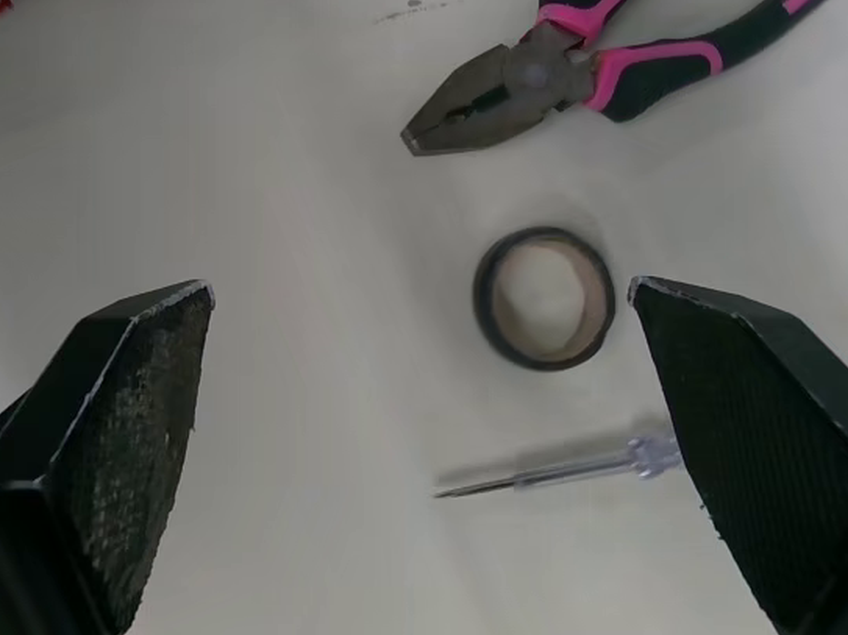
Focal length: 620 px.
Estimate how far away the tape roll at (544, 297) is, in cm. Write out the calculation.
Physical size ~ 4.4 cm
Edge pixels: (544, 227), (544, 370)
Apparent size = 370 - 227 = 143 px
Depth = focal length * physical size / apparent size = 620 * 4.4 / 143 = 19.1 cm
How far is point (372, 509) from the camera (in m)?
0.176
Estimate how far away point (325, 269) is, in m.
0.181
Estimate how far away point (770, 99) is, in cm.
19.9
